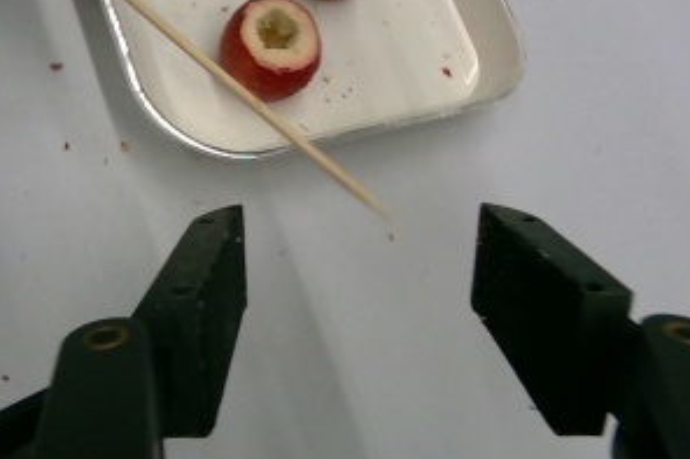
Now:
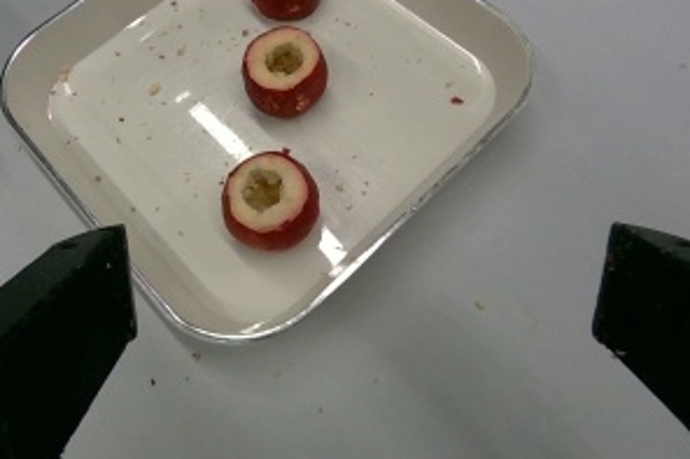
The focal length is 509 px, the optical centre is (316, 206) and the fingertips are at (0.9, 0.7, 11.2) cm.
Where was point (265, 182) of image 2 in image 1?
[276, 29]
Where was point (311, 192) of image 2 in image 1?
[316, 59]
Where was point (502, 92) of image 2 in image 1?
[484, 85]
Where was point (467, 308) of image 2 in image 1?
[380, 234]
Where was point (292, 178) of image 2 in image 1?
[308, 37]
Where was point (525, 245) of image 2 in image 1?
[442, 211]
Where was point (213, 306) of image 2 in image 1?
[167, 105]
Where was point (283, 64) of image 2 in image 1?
out of view
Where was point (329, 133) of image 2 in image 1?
[339, 31]
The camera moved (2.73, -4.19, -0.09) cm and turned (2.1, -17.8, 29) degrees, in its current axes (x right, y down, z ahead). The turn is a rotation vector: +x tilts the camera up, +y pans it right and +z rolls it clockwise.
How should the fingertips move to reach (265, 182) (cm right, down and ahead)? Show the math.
Same point in image 1: (276, 29)
Lens distortion: small
With the camera's turn undone = (276, 29) rotated by (-2.1, 17.8, -29) degrees = (352, 51)
Parallax in y = 51 − 182 = -131 px
Pixels from centre = 51 − 206 = -155 px
Depth = (focal length × move down − pixels from centre × move ahead) ÷ parallax = (509 × (-4.19) − (-155) × (-0.09)) ÷ (-131) = (-2132.71 − 13.95) ÷ (-131) = -2146.66 ÷ (-131) = 16.4 cm
Right of the camera = (x − centre x) × depth ÷ focal length = (265 − 316) × 16.4 ÷ 509 = -1.6 cm
Down from the camera = (y − centre y) × depth ÷ focal length = (182 − 206) × 16.4 ÷ 509 = -0.8 cm
From the fingertips = (right, down, depth) − fingertips = (-1.6, -0.8, 16.4) − (0.9, 0.7, 11.2) = (-2.5, -1.5, 5.2) cm
Between the fingers? no
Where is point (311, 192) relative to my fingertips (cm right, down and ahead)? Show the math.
Same point in image 1: (316, 59)
Lens distortion: small
With the camera's turn undone = (316, 59) rotated by (-2.1, 17.8, -29) degrees = (402, 54)
Parallax in y = 54 − 192 = -138 px
Pixels from centre = 54 − 206 = -152 px
Depth = (focal length × move down − pixels from centre × move ahead) ÷ parallax = (509 × (-4.19) − (-152) × (-0.09)) ÷ (-138) = (-2132.71 − 13.68) ÷ (-138) = -2146.39 ÷ (-138) = 15.6 cm
Right of the camera = (x − centre x) × depth ÷ focal length = (311 − 316) × 15.6 ÷ 509 = -0.2 cm
Down from the camera = (y − centre y) × depth ÷ focal length = (192 − 206) × 15.6 ÷ 509 = -0.4 cm
From the fingertips = (right, down, depth) − fingertips = (-0.2, -0.4, 15.6) − (0.9, 0.7, 11.2) = (-1.1, -1.1, 4.4) cm
Between the fingers? no
